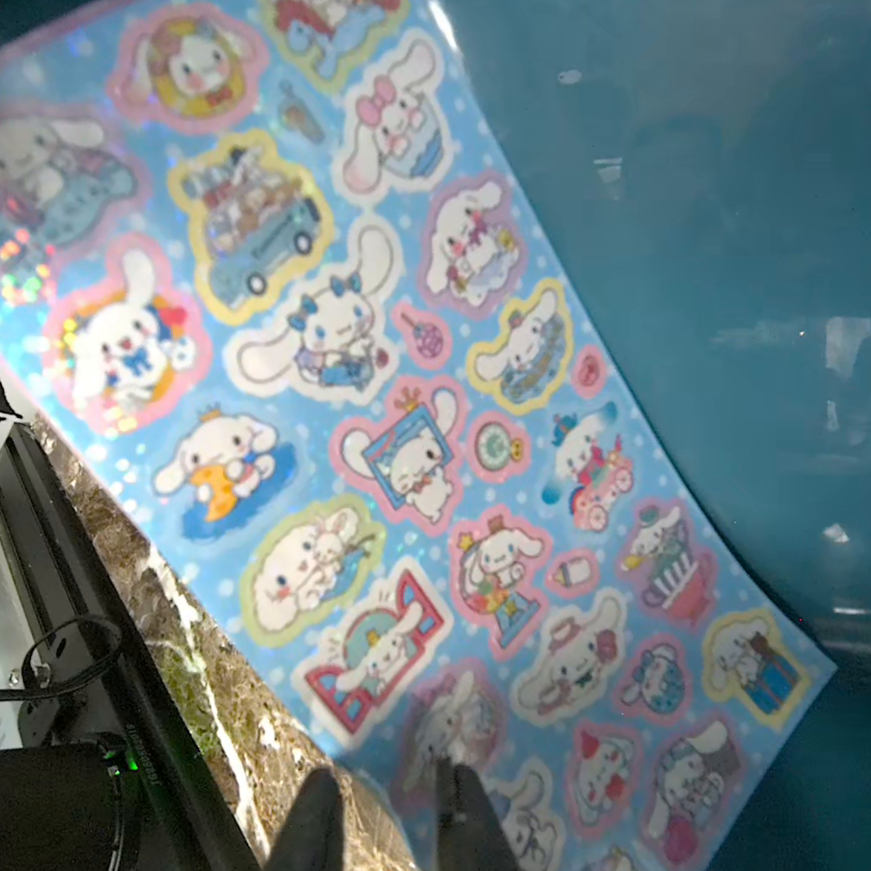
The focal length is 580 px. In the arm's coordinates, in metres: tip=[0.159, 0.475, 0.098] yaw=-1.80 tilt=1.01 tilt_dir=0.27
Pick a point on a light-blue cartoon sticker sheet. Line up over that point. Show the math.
Light-blue cartoon sticker sheet: at (369, 417)
Going straight down, the gripper lands at: (384, 786)
Gap right in the picture ≈ 0.008 m (measured in the arm's xy plane; from this camera angle, the point appears left of the landing spot)
Gap up in the picture ≈ 0.055 m
Picture right, in the arm's axes = (cos(yaw), sin(yaw)) = (cos(-1.80), sin(-1.80)) = (-0.227, -0.974)
Picture up, in the arm's axes = (-sin(yaw), cos(yaw)) = (0.974, -0.227)
Move = gap right × picture right + gap up × picture up = 0.008 × (-0.227, -0.974) + 0.055 × (0.974, -0.227) = (0.052, -0.020) m
New position = tip + move = (0.159, 0.475) + (0.052, -0.020) = (0.211, 0.455) m
Distance to move = √(0.052² + (-0.020)²) = 0.056 m
Already lined up (within 0.02 m)? 0.056 ≥ 0.02, so no
